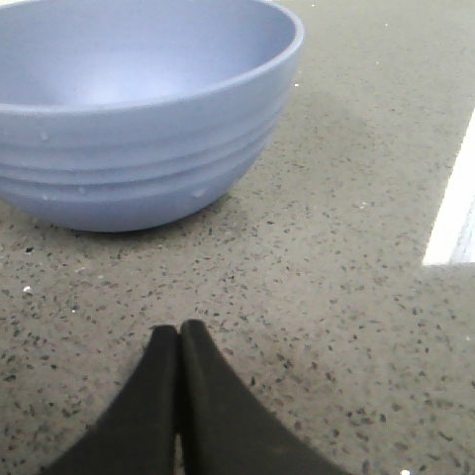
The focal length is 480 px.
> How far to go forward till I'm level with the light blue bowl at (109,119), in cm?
3.6cm
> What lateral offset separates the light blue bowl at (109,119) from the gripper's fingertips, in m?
left by 0.020m
